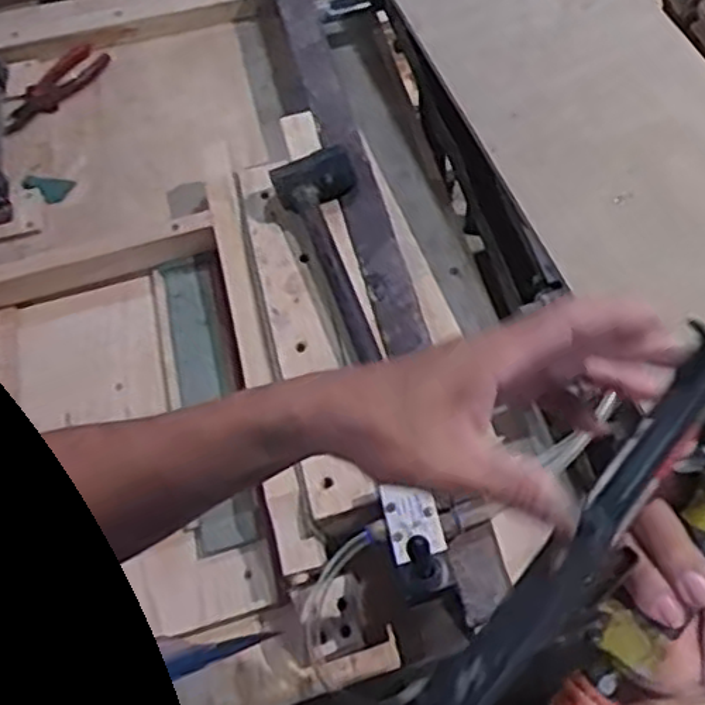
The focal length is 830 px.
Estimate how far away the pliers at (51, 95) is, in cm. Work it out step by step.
Opposite edges: (5, 133), (105, 53)
True span across the line of sight ≈ 16.5 cm
Span in the image = √((105 - 5)² + (133 - 53)²) = 128 px
Distance = focal length × true span / span in the image = 830 × 16.5 / 128 = 107.0 cm
